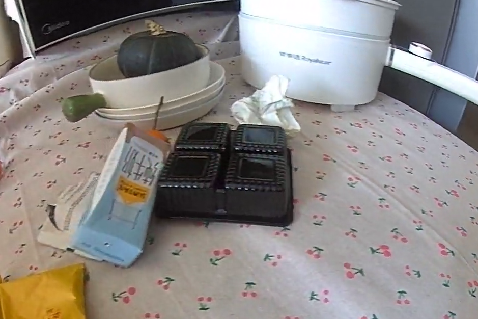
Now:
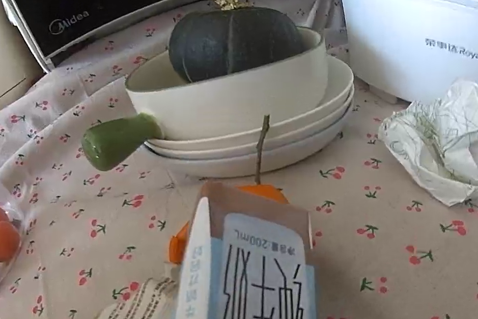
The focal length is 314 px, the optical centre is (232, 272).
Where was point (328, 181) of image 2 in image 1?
hidden
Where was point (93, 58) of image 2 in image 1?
[63, 53]
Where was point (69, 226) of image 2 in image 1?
[40, 160]
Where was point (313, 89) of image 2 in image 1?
[193, 83]
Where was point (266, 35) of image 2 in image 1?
[173, 52]
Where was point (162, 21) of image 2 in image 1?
[115, 32]
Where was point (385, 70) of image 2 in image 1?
[255, 72]
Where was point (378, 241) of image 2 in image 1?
hidden
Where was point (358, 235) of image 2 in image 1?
hidden
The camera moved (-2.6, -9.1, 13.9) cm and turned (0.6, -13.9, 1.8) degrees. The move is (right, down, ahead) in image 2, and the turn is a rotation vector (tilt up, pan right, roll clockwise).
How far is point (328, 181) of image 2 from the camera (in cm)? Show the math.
Match in image 1: hidden, so can't triangulate
Depth ≈ 18.8 cm
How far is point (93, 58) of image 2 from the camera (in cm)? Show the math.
Match in image 1: (63, 53)
Lens distortion: too large to triangulate
Depth ≈ 26.1 cm
